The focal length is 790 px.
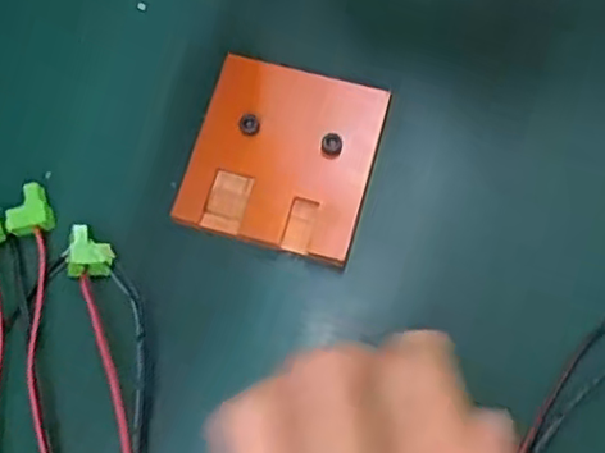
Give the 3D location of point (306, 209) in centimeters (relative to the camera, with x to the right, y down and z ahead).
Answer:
(0.2, -0.7, 31.4)

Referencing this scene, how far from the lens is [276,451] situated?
20.5 cm

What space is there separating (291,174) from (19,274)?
11.5 cm

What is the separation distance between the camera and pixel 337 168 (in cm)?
31.7

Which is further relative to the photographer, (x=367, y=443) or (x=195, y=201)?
(x=195, y=201)

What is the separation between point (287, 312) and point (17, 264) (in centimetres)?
10.9

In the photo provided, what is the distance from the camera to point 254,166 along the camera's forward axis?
32.0 centimetres

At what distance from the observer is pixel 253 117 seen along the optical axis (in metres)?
0.32

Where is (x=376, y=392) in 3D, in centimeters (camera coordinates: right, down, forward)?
(1.9, 4.4, 20.9)

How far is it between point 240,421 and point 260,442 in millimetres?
10

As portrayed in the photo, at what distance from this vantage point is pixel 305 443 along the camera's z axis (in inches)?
7.93

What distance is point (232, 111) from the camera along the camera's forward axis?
32.6 cm

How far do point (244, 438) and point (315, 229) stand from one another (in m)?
0.11

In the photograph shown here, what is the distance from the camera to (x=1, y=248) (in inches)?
12.55

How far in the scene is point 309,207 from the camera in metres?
0.31

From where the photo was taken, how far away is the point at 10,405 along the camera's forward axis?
302 millimetres

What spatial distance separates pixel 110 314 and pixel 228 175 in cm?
7.2

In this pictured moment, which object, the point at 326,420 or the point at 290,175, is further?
the point at 290,175

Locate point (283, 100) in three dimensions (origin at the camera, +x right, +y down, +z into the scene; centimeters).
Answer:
(-0.8, -5.2, 32.5)

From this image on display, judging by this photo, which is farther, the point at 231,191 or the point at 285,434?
the point at 231,191

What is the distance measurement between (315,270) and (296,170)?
41 mm
